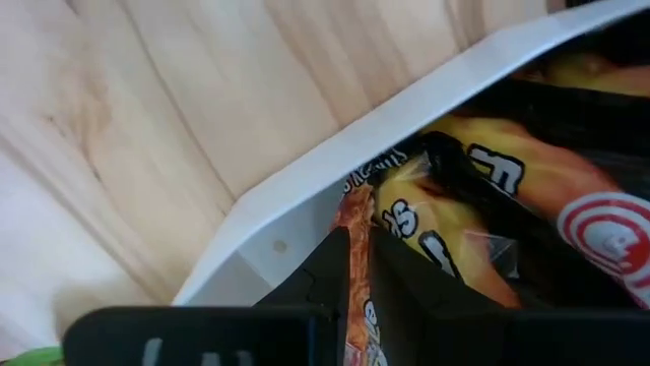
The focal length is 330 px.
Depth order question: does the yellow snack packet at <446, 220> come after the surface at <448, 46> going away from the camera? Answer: no
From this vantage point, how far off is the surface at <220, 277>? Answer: 17.9 cm
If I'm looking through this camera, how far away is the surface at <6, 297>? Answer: 17.1 cm
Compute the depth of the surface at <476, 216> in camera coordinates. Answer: 11.4 cm
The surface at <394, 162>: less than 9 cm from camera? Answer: no
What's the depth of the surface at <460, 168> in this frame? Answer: 12.1 cm
